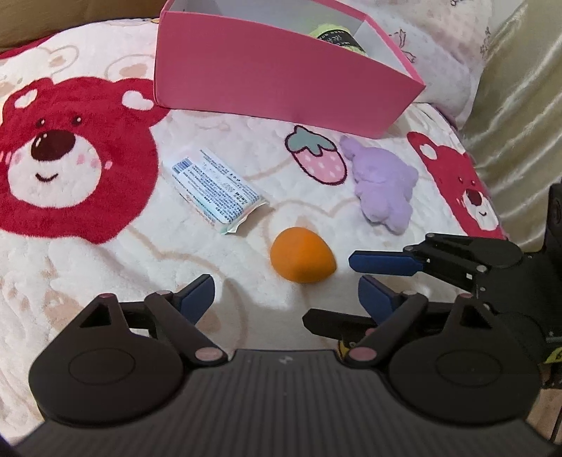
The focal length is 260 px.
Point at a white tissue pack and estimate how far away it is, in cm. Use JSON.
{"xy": [217, 190], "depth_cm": 19.2}
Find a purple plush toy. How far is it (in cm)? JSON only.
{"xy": [383, 183], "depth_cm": 24.4}
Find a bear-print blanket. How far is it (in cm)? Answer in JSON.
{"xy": [105, 266], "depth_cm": 14.7}
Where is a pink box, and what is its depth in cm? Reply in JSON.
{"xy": [281, 66], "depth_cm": 21.3}
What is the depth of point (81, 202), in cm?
16.3
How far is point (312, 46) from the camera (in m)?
0.19
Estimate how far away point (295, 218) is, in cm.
22.5
